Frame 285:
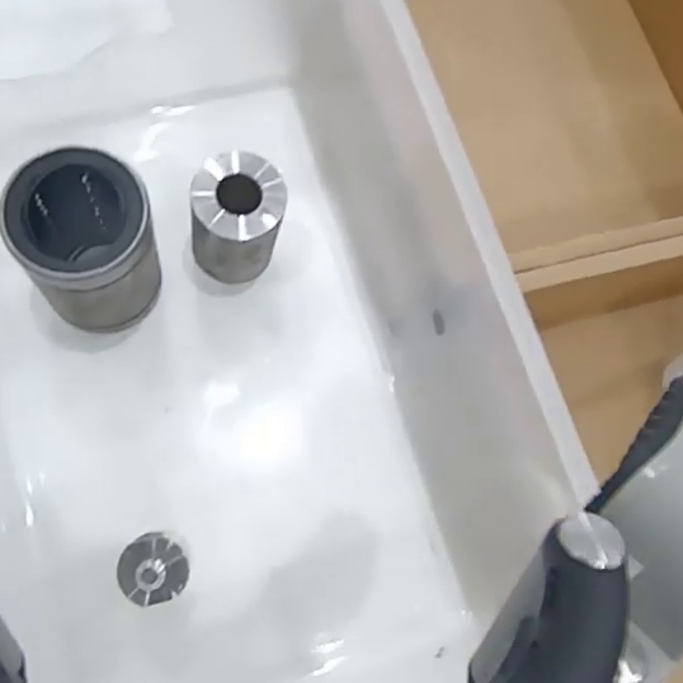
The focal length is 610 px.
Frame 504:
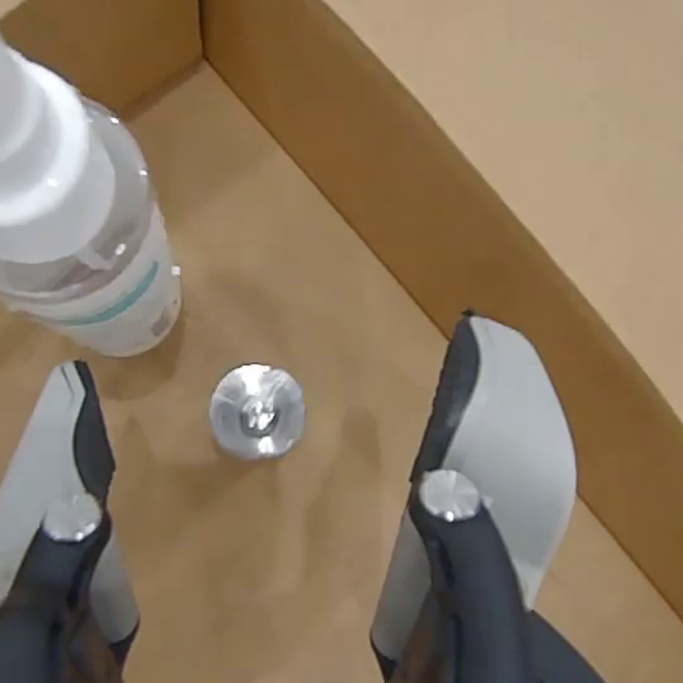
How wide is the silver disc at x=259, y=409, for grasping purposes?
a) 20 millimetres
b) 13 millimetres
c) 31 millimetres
c)

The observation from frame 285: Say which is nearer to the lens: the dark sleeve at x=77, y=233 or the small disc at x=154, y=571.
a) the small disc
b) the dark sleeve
a)

